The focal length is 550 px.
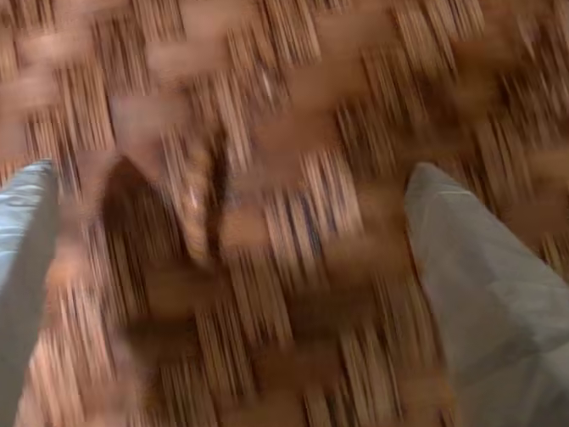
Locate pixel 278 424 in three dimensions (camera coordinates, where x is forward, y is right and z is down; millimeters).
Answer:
(161, -2, 60)

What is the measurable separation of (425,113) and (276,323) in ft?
0.253

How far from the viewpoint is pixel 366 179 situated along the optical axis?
0.552ft

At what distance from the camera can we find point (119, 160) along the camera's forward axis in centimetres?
16.2

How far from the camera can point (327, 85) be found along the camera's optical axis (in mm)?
170

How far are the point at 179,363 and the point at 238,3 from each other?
111mm

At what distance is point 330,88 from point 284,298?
0.065 metres

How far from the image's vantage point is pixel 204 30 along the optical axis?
166 mm

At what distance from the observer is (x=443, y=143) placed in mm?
172

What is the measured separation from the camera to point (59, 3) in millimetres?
162

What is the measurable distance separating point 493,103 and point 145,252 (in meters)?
0.113

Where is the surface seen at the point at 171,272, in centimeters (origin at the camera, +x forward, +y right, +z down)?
(16.1, -3.4, 1.8)

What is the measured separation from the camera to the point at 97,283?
158mm

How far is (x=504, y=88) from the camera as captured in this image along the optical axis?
175 mm

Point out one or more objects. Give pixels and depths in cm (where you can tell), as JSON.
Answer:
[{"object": "lid", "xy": [287, 47], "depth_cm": 16.9}, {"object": "small knot handle", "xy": [194, 205]}]
